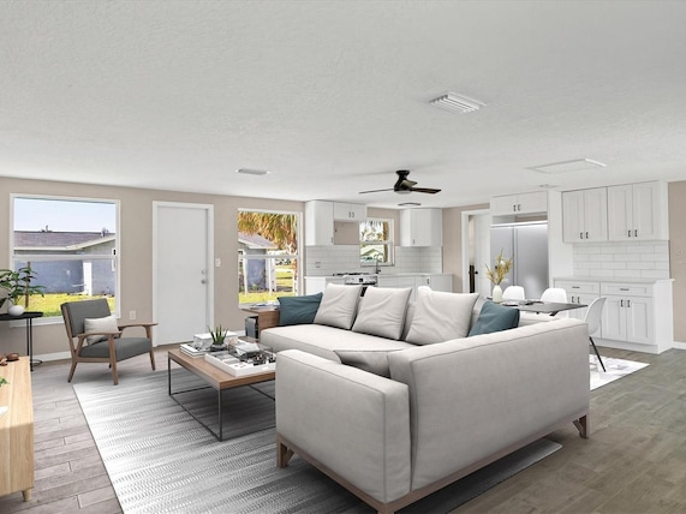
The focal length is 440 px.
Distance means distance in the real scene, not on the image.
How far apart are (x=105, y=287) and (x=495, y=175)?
5.43 metres

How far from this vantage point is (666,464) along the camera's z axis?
8.95 feet

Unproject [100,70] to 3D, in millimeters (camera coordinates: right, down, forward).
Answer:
(-1321, -1016, 2393)

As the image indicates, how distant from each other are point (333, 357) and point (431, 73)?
91.0 inches

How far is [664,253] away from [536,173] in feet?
8.19

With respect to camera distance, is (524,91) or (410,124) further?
(410,124)

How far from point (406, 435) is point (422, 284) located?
705cm

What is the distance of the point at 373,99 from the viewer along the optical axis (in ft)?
9.48

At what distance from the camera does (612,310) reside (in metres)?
6.19

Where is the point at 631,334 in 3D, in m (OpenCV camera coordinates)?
(3.84, 1.03, 5.98)

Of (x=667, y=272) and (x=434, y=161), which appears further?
(x=667, y=272)

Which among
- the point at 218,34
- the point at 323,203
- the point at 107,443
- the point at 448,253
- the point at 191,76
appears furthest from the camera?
the point at 448,253

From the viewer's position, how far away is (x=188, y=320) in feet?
22.1

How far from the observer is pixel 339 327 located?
15.6ft

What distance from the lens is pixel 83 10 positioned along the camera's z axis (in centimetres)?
182

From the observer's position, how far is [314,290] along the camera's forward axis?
7820mm

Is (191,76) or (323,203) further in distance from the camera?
(323,203)

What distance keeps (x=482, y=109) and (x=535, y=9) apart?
129 centimetres

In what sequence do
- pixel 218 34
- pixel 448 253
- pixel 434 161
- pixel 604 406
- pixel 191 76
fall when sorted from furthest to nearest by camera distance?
pixel 448 253 > pixel 434 161 > pixel 604 406 > pixel 191 76 > pixel 218 34

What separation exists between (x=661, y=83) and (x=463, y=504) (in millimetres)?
2666

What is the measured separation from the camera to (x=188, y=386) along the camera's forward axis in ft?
14.3

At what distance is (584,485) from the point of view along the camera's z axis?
246 cm

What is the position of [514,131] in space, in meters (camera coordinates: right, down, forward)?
(1.41, -1.03, 3.67)
